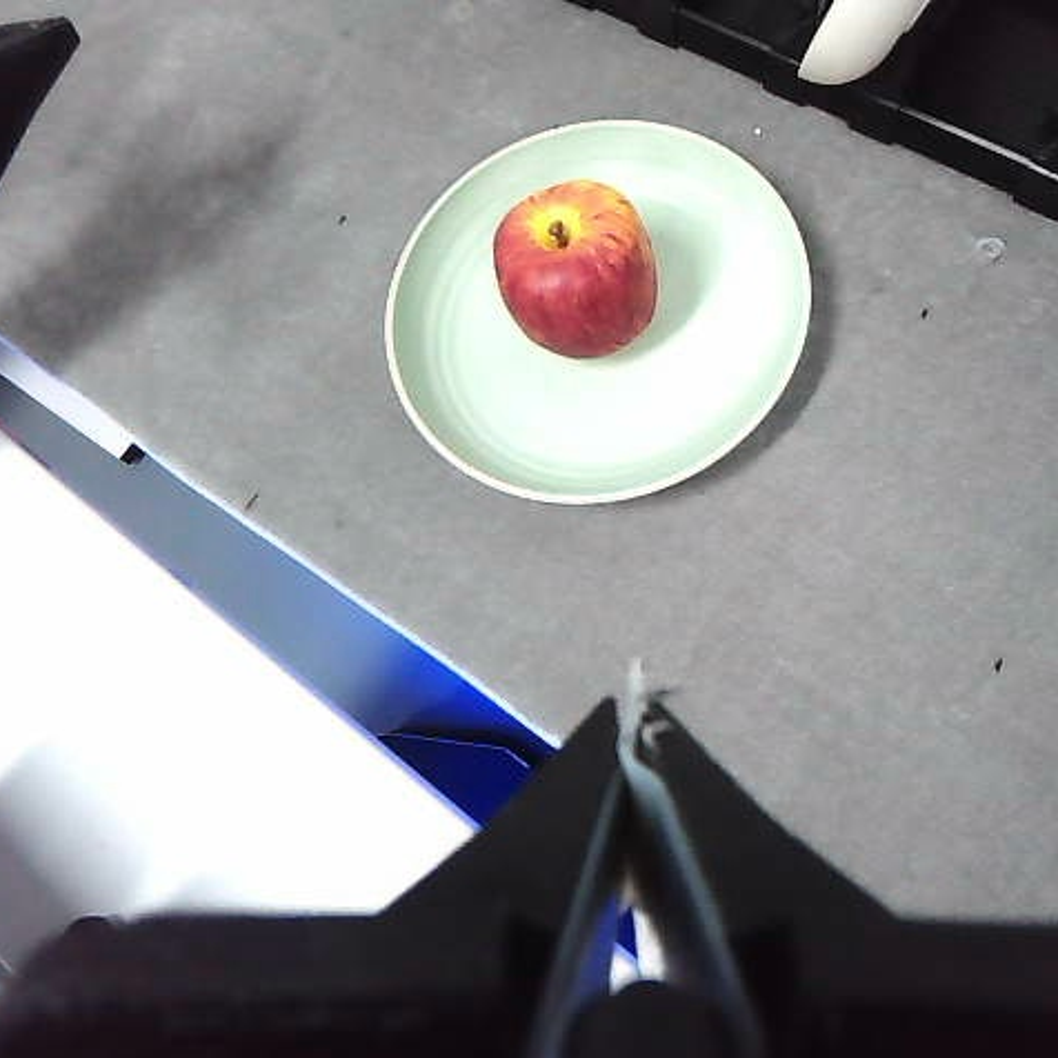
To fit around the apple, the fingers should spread seven centimetres.
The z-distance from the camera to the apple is forty-two centimetres.
